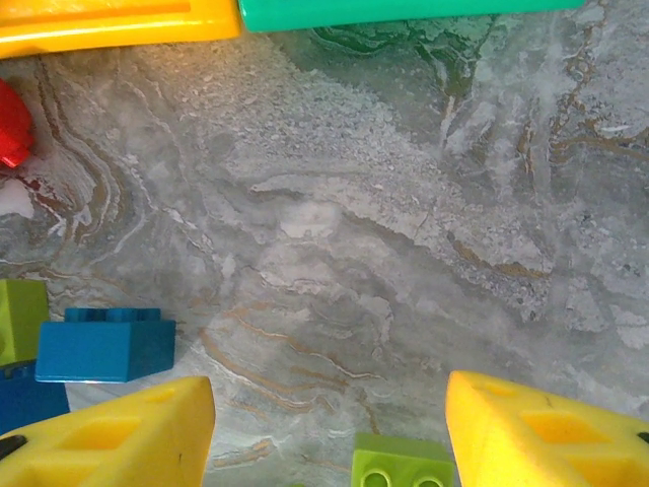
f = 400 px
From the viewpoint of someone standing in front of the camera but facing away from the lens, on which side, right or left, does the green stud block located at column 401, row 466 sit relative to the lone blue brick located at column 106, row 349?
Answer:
Right.
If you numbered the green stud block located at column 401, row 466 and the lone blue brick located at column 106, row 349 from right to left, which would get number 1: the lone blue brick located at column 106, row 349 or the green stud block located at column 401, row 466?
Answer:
The green stud block.
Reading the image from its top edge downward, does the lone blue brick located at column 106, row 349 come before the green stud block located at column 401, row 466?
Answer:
Yes.
